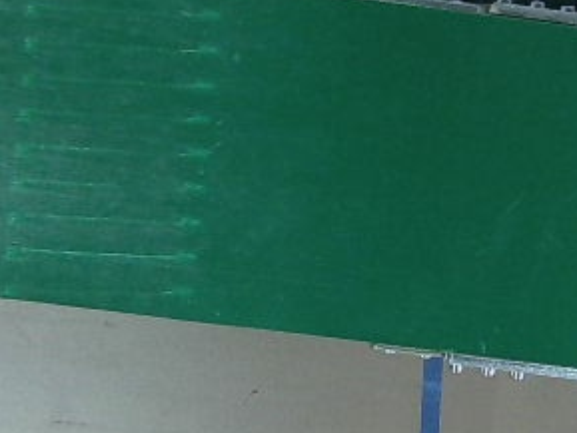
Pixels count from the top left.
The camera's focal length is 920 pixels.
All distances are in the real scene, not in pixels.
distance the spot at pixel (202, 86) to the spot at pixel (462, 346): 6.4 inches
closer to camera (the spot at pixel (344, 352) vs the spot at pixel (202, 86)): the spot at pixel (202, 86)
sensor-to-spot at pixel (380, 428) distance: 18.9 inches
